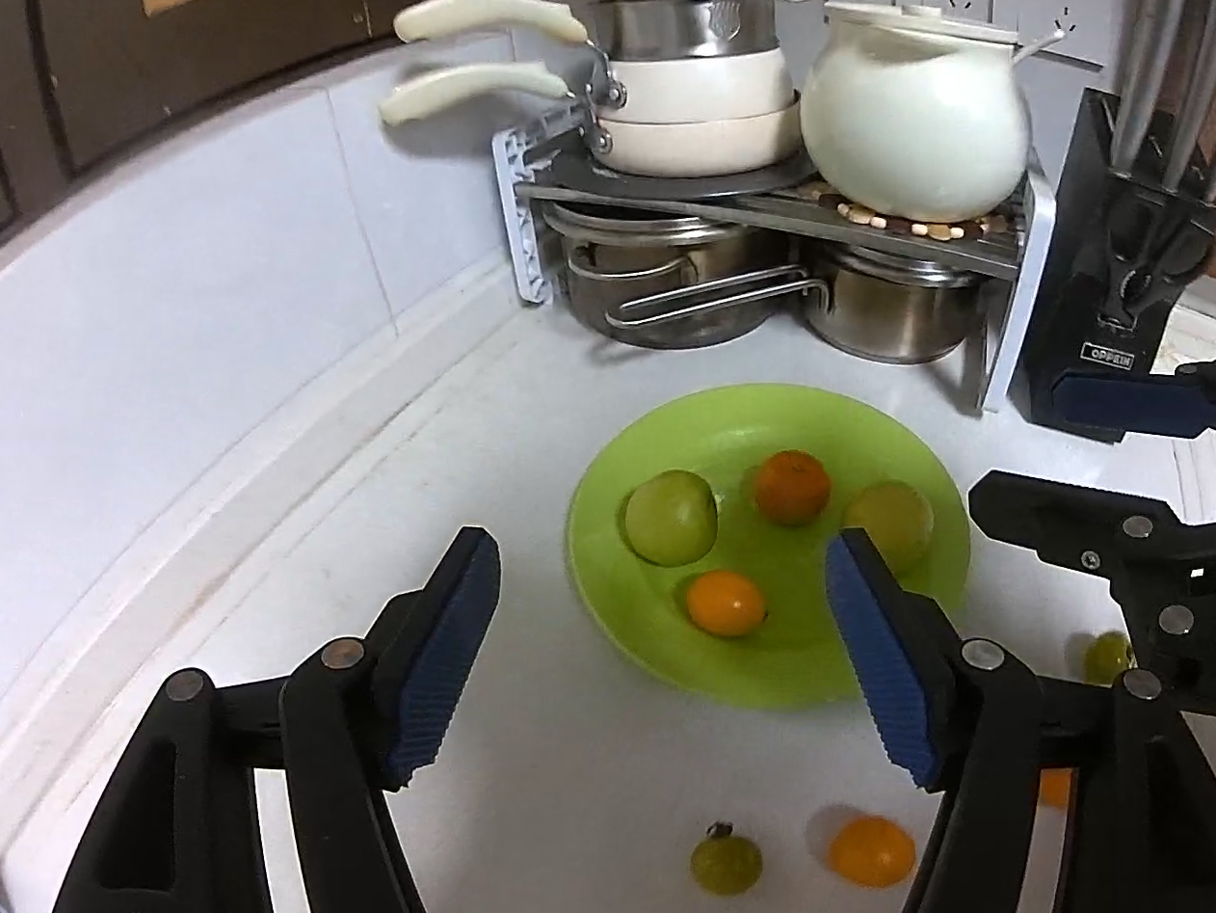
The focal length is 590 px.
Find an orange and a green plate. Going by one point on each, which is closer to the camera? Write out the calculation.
Orange: pixel (789, 485), depth ≈ 31.1 cm
Green plate: pixel (719, 432), depth ≈ 38.1 cm
Comparison: 31.1 < 38.1
Closer to the camera: orange
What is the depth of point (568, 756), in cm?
23.2
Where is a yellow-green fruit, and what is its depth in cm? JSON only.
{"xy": [896, 515], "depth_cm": 27.2}
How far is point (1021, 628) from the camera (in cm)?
25.8
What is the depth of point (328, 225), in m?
0.35
